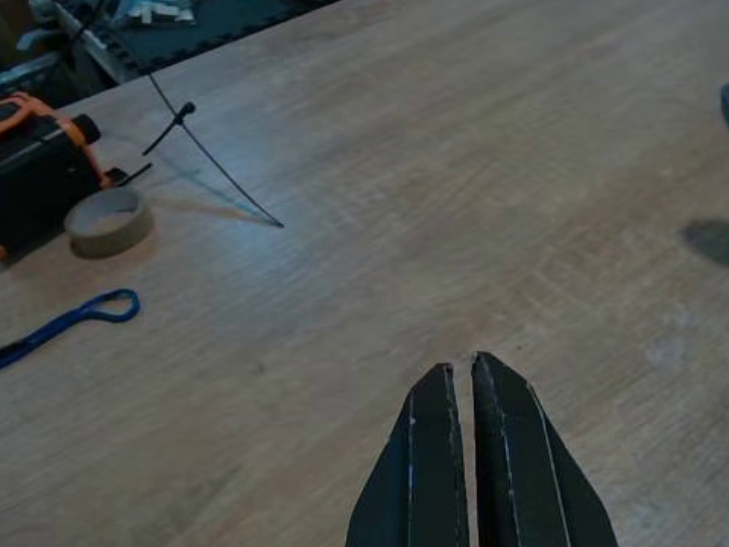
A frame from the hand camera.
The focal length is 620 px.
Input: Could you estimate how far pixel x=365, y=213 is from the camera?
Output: 0.373 m.
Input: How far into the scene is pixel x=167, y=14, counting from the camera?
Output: 1.130 m.
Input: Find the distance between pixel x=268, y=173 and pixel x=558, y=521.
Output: 0.370 m.
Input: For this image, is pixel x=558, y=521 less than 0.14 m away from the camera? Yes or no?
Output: Yes.
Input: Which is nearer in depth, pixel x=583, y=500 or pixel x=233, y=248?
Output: Pixel x=583, y=500.
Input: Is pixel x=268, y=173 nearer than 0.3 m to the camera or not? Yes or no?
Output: No.
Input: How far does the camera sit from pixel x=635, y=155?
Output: 0.376 m.
